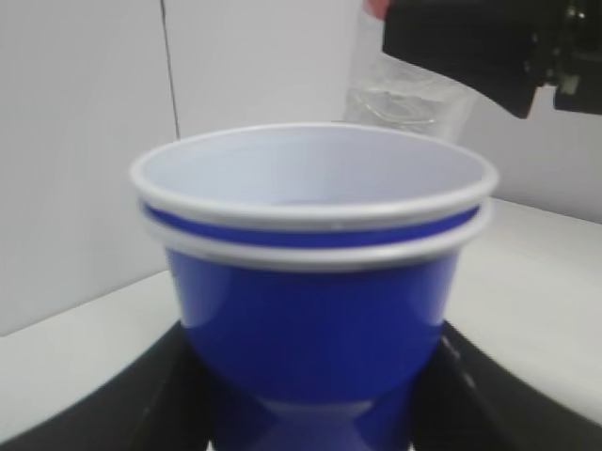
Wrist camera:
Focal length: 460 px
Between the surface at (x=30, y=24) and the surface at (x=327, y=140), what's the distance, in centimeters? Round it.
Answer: 29 cm
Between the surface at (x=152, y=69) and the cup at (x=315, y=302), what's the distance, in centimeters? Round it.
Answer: 36 cm
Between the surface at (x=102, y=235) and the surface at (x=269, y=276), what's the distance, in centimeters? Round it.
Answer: 36 cm
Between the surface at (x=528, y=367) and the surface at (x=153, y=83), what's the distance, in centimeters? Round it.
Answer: 36 cm
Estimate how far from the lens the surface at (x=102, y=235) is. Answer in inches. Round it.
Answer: 15 in
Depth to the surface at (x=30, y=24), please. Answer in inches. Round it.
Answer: 12 in
